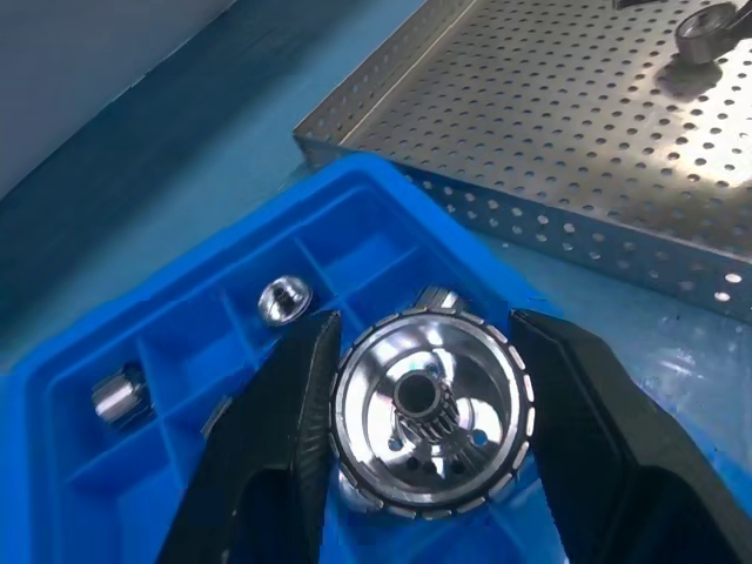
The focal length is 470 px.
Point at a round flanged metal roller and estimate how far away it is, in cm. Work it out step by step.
Position in the image: (435, 411)
Edges: (432, 307), (432, 517)
Size in pixels = 517 - 307 = 210 px
Physical size ≈ 3.8 cm
Depth = focal length * physical size / size in pixels = 470 * 3.8 / 210 = 8.5 cm
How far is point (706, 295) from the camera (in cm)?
21.2
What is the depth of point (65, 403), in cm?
23.3
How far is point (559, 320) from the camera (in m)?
0.10
